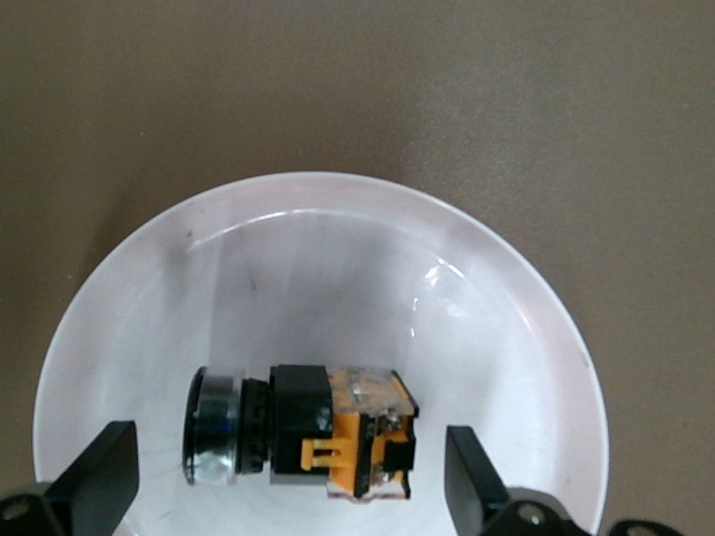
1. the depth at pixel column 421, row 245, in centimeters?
17.3 cm
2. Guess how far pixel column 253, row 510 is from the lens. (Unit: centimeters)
19.0 cm
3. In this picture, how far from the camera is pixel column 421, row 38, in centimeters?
17.1 cm
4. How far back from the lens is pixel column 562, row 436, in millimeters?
180 mm
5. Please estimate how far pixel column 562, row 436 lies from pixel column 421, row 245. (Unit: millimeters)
79 mm
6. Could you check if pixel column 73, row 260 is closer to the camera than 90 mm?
no
